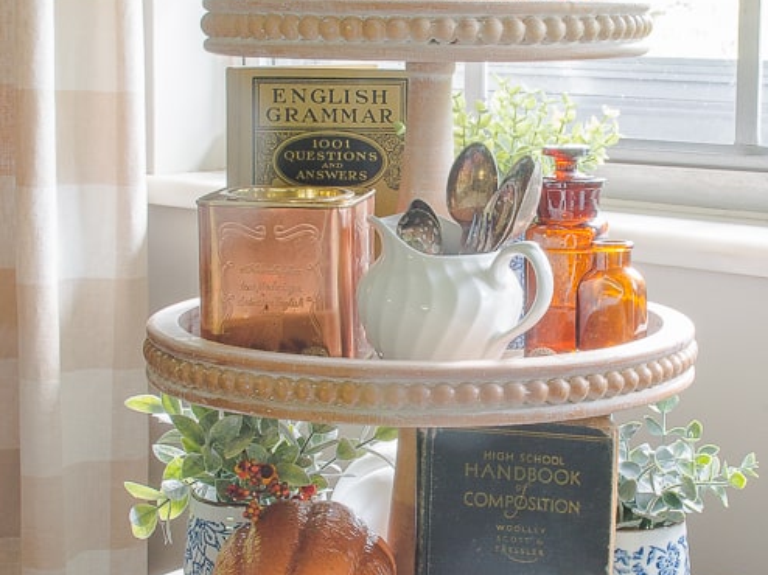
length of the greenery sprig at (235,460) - 21 cm
